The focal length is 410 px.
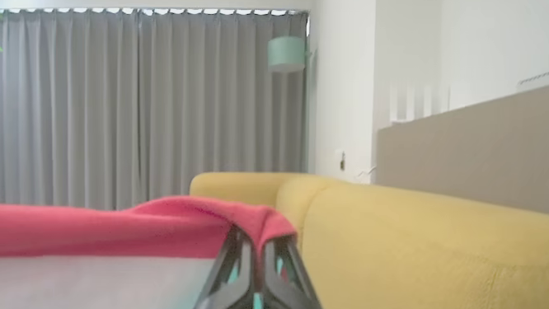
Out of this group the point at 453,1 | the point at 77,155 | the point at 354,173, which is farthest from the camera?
the point at 77,155

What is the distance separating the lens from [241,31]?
12.214ft

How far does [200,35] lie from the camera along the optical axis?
3698mm

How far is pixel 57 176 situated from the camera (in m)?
3.564

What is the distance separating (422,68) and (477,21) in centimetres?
29.5

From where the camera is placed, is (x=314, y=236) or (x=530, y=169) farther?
(x=314, y=236)

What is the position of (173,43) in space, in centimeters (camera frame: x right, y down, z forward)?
(-89.6, -97.6, 367.9)

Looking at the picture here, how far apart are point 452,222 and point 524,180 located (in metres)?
0.327

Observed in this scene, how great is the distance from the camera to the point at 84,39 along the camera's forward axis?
3634 millimetres

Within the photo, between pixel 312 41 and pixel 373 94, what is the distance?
74.13 inches

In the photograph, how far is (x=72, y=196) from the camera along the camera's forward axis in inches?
139.45

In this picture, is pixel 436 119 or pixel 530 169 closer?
pixel 530 169

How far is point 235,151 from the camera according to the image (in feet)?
12.069

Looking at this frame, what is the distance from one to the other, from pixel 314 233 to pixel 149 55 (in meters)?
2.936

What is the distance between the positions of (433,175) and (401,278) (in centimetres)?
71.4

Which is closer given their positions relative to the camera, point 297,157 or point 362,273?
point 362,273

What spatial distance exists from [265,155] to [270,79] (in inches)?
26.52

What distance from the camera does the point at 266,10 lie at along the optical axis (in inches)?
146.53

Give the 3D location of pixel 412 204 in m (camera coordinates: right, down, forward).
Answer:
(0.251, 0.093, 0.747)

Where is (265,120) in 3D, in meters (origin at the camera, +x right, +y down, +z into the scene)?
(-0.088, -0.296, 3.704)

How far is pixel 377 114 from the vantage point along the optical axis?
1.732 metres

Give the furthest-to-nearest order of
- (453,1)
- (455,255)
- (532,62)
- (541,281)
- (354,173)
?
(354,173) > (453,1) > (532,62) > (455,255) > (541,281)

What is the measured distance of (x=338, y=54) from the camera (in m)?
2.468
